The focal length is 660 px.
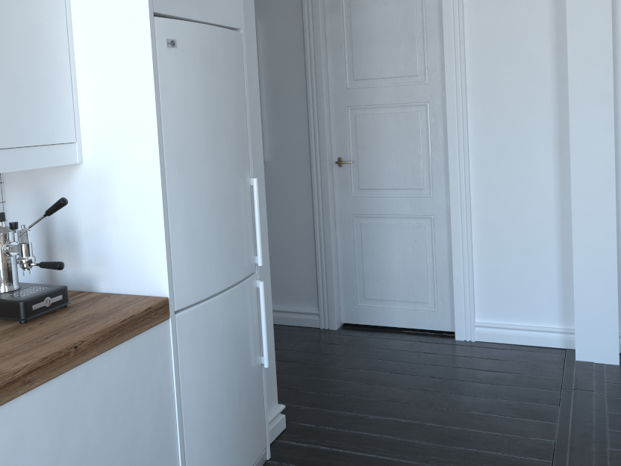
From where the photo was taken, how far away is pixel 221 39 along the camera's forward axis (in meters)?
2.42

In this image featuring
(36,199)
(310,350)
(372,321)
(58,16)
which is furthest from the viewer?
(372,321)

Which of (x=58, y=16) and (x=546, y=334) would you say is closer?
(x=58, y=16)

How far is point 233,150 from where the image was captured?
2530mm

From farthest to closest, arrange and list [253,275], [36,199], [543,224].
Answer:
[543,224] → [253,275] → [36,199]

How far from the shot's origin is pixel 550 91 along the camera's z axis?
370cm

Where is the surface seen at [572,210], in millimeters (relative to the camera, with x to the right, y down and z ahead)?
(1438, -125, 3598)

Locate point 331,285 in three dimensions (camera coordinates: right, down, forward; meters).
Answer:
(0.14, 0.35, 4.46)

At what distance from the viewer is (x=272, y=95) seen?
4.41m

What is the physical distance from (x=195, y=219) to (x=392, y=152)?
2.15 m

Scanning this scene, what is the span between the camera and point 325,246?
14.5 ft

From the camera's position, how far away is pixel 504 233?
13.0ft

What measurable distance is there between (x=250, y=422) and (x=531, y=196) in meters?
2.15

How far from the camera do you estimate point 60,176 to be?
91.4 inches

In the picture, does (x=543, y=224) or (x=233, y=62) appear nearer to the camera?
(x=233, y=62)

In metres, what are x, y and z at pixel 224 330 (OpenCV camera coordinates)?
(-0.32, 0.36, 2.51)

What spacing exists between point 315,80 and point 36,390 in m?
2.96

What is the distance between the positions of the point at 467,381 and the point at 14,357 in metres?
2.47

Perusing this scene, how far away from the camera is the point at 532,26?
12.0ft

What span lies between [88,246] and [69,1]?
2.77ft

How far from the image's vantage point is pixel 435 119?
13.3 feet

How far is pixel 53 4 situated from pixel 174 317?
3.64ft

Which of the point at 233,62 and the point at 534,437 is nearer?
the point at 233,62
